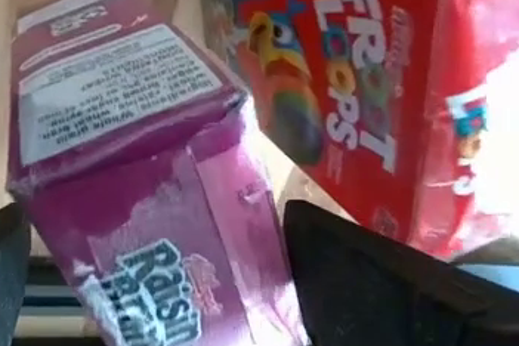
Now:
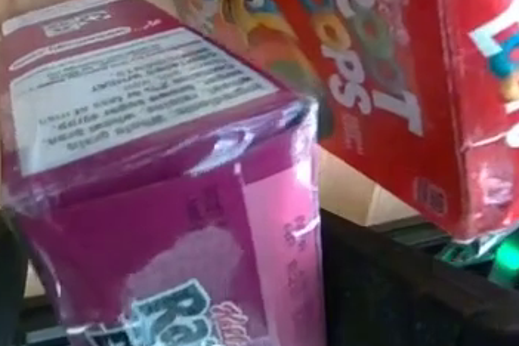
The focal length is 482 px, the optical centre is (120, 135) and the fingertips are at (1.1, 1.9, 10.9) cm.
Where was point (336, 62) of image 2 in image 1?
[338, 103]
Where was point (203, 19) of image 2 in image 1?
[228, 44]
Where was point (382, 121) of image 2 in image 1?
[362, 157]
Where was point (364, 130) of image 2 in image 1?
[345, 163]
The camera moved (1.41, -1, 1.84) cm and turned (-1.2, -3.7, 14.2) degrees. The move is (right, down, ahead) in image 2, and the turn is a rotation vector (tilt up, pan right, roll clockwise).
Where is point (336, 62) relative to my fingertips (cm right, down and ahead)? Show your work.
Match in image 1: (338, 103)
Lens distortion: small
Without the rotation = (338, 103) rotated by (1.2, 3.7, -14.2) degrees = (361, 34)
Parallax in y = 34 - 62 = -28 px
Pixels from centre = 34 - 135 = -101 px
Depth = (focal length * move down - pixels from centre * move ahead) / parallax = (482 * (-1) - (-101) * 1.84) / (-28) = (-482 - (-185.84)) / (-28) = -296.16 / (-28) = 10.6 cm
Right of the camera = (x - centre x) * depth / focal length = (336 - 120) * 10.6 / 482 = 4.8 cm
Down from the camera = (y - centre y) * depth / focal length = (62 - 135) * 10.6 / 482 = -1.6 cm
From the fingertips = (right, down, depth) - fingertips = (4.8, -1.6, 10.6) - (1.1, 1.9, 10.9) = (3.7, -3.5, -0.3) cm
Between the fingers? no
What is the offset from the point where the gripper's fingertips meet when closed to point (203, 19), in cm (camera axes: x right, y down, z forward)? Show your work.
Match in image 1: (228, 44)
Lens distortion: small
Without the rotation = (228, 44) rotated by (1.2, 3.7, -14.2) degrees = (234, 4)
Parallax in x = 234 - 203 = 31 px
Pixels from centre = 234 - 120 = 114 px
Depth = (focal length * move right - pixels from centre * move ahead) / parallax = (482 * 1.41 - 114 * 1.84) / 31 = (679.62 - 209.76) / 31 = 469.86 / 31 = 15.2 cm
Right of the camera = (x - centre x) * depth / focal length = (203 - 120) * 15.2 / 482 = 2.6 cm
Down from the camera = (y - centre y) * depth / focal length = (19 - 135) * 15.2 / 482 = -3.7 cm
From the fingertips = (right, down, depth) - fingertips = (2.6, -3.7, 15.2) - (1.1, 1.9, 10.9) = (1.5, -5.6, 4.3) cm
Between the fingers? no
